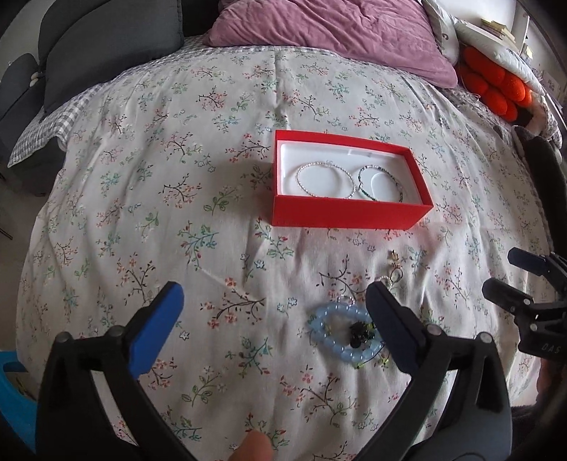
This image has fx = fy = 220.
Relative to the camera, the spot at pixel [338, 121] is deeper than the spot at pixel [223, 154] by 46 mm.
Depth-wise, of the spot at pixel [355, 145] and the spot at pixel [115, 127], the nearer is the spot at pixel [355, 145].
Seen from the camera, the spot at pixel [168, 71] lies at a depth of 350 mm.
Looking through the camera, the spot at pixel [120, 129] is about 319 mm away.
From the lens, the spot at pixel [275, 51] is about 377 mm away.
The real-world distance between the spot at pixel [120, 129] and the spot at pixel [223, 154] is approximately 274 mm.
